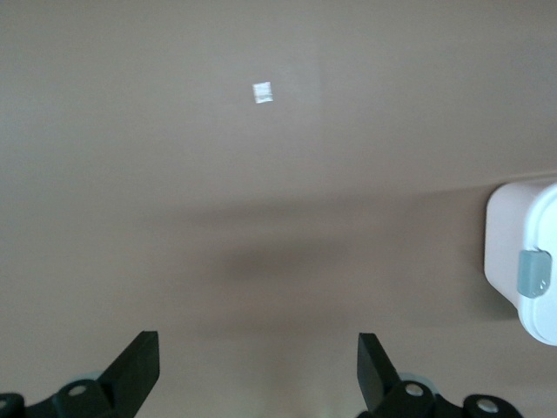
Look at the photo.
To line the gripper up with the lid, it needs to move 34.5 cm to the right.
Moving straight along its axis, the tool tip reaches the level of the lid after 27.1 cm.
